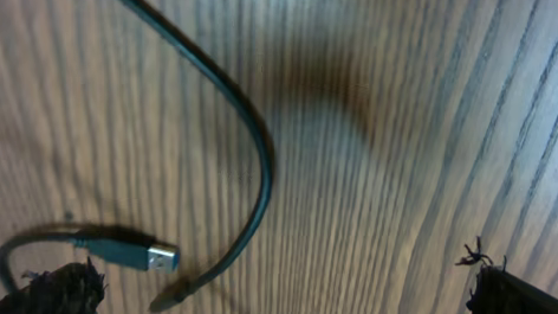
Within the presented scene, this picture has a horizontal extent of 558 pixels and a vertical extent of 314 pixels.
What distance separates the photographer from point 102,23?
0.453 feet

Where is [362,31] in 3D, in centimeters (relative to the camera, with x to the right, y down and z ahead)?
(2.7, -4.0, 12.1)

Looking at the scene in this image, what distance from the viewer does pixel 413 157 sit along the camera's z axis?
0.448ft

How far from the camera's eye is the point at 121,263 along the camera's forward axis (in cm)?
18.4

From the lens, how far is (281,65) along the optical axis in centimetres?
13.1

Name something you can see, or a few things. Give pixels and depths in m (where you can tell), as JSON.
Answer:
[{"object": "silver-tipped USB plug", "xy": [153, 255], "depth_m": 0.179}, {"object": "loose cable", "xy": [259, 134]}]

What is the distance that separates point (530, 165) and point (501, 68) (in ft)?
0.121

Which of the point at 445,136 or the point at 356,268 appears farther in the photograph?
the point at 356,268

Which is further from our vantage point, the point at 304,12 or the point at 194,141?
the point at 194,141

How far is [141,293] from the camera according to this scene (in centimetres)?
20.3

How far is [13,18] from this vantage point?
0.145 m

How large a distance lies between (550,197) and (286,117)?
9.8 cm

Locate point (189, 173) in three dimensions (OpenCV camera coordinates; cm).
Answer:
(-3.7, 0.7, 16.1)

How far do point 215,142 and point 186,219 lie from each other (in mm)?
43

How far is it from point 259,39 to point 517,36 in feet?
0.264

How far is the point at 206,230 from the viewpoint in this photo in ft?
0.570

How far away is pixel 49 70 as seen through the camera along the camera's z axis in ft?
0.499

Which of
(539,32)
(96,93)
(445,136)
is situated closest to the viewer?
(539,32)
